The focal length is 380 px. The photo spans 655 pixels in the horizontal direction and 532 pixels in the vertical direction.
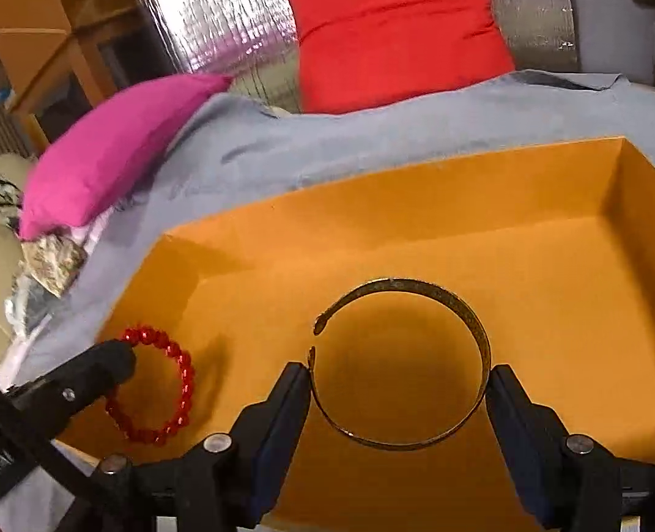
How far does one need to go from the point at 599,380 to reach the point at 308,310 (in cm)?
18.5

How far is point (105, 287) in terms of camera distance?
45.3cm

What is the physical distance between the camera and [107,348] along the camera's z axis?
0.482 feet

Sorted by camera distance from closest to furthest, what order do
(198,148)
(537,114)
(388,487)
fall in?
1. (388,487)
2. (537,114)
3. (198,148)

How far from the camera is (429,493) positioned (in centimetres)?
13.9

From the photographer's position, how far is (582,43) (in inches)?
23.84

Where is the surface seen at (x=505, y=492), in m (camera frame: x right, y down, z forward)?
(0.071, 0.096, 0.124)

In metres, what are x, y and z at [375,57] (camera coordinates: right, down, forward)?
(0.073, -0.374, 0.597)

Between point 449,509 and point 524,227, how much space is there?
0.184 meters

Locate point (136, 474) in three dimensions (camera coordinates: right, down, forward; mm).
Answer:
(-48, 48, 72)

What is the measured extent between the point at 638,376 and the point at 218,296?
30.5cm

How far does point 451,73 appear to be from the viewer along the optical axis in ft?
1.799

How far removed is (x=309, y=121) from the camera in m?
0.569

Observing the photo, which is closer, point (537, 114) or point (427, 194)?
point (427, 194)

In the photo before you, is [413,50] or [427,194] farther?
[413,50]

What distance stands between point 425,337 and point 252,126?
19.13 inches

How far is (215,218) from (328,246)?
0.093 metres

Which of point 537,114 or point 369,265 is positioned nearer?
point 369,265

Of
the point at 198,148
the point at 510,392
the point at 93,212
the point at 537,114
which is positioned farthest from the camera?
the point at 198,148

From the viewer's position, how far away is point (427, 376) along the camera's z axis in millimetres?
176

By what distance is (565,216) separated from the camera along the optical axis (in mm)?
215

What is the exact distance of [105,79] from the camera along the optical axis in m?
0.743

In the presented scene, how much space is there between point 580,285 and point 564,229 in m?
0.051
